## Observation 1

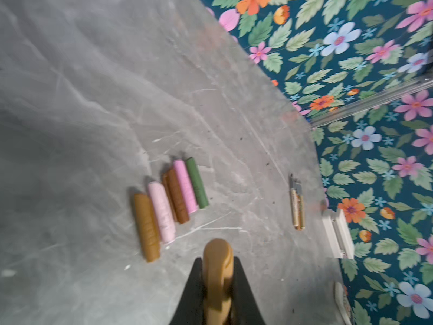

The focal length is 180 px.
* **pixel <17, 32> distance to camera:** 14 cm
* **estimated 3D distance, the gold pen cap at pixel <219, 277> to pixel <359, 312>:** 87 cm
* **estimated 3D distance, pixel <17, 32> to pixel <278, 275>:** 43 cm
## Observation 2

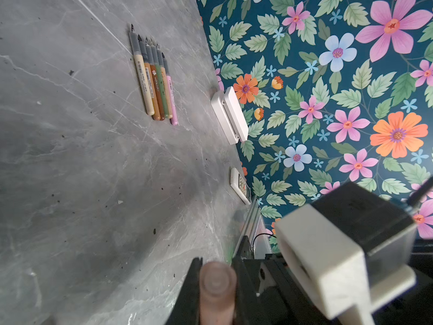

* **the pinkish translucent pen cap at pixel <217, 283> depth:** 7 cm
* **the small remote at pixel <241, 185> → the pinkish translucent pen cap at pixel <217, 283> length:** 46 cm
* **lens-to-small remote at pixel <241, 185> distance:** 52 cm
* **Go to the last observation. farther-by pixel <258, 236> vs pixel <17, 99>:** 46 cm
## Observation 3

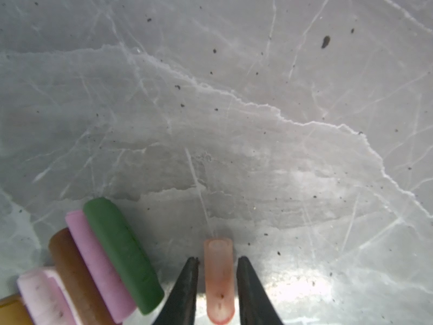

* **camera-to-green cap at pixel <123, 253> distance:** 9 cm
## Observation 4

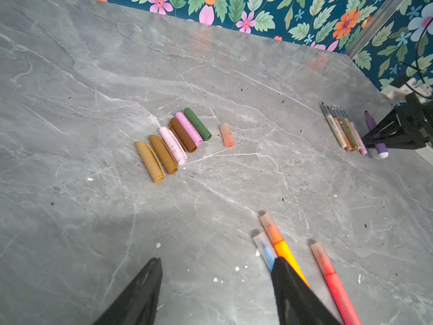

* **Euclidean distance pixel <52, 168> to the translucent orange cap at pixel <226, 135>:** 22 cm
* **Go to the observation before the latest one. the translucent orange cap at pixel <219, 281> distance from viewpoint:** 9 cm
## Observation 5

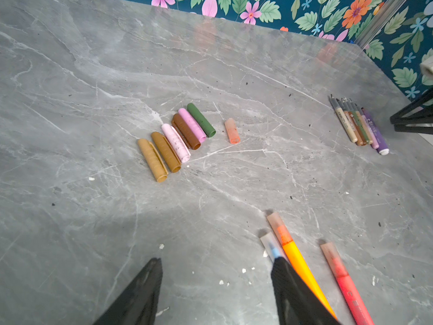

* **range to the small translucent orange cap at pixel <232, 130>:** 28 cm
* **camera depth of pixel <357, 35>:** 67 cm
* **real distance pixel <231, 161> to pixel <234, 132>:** 4 cm
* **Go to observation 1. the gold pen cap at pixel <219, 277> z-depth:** 7 cm
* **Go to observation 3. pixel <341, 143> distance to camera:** 10 cm
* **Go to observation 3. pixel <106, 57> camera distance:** 10 cm
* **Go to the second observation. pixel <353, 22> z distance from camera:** 47 cm
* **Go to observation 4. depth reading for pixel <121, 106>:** 27 cm
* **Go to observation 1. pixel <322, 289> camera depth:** 46 cm
